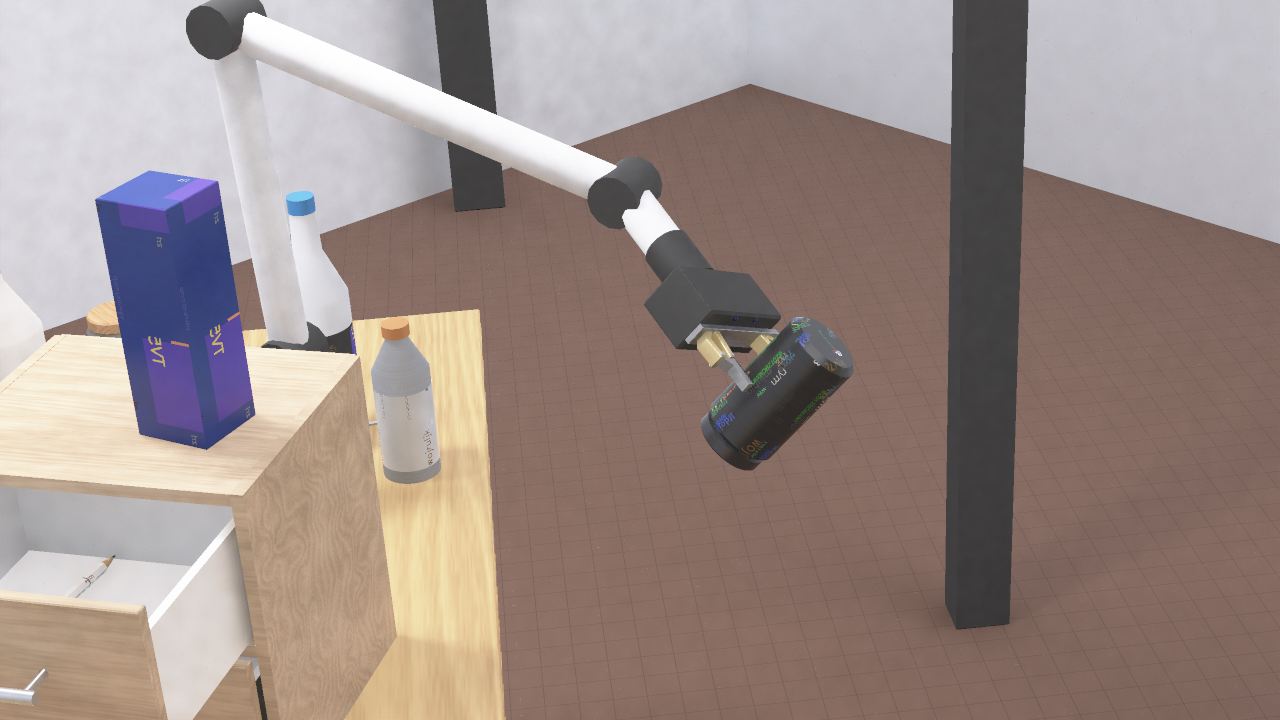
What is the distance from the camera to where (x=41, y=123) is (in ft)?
14.924

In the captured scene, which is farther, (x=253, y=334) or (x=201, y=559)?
(x=253, y=334)

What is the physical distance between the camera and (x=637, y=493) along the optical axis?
3887 mm

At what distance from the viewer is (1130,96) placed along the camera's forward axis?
4.950 m

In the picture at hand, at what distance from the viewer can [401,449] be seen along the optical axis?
2.179 m

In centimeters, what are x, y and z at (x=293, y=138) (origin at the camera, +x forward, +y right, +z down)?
(500.5, -85.9, -54.9)

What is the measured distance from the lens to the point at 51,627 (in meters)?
1.497

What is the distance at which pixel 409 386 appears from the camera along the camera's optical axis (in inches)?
84.53

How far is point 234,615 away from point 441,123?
53.6cm

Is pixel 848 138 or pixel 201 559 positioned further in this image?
pixel 848 138

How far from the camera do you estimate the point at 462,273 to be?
487.4 cm

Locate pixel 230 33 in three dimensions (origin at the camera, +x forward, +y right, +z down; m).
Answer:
(1.891, -0.384, -0.306)

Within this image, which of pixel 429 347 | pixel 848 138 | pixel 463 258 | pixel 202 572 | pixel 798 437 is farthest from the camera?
pixel 848 138

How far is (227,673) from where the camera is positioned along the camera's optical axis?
166.0 centimetres

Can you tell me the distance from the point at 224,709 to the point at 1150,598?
7.127 ft

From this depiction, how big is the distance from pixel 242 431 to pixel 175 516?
120mm

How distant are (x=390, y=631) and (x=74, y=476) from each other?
15.60 inches
